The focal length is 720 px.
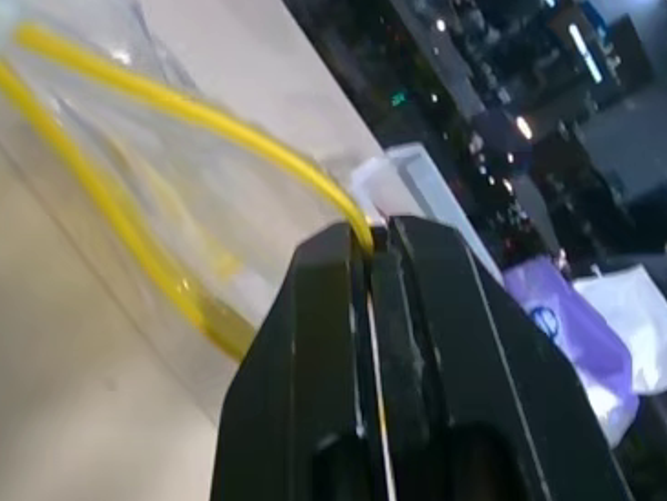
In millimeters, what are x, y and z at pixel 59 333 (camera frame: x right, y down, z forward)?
(-61, 18, 160)

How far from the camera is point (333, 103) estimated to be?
1.863 feet

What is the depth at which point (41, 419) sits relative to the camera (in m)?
0.144

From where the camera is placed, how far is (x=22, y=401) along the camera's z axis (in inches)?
5.60

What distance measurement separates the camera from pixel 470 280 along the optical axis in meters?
0.078

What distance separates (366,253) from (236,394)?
1.03 inches

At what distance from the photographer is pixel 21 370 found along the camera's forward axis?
14.5cm

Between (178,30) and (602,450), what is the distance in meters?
0.305

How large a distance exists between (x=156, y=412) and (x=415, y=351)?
0.395ft

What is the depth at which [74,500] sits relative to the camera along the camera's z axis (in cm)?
14.2

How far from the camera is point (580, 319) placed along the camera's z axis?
0.527 metres

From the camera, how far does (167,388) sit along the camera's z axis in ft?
0.610

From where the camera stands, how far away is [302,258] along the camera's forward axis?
0.286ft

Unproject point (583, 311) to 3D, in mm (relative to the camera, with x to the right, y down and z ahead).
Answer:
(179, 43, 533)

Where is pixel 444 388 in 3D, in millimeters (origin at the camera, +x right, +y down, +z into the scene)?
(10, 12, 66)
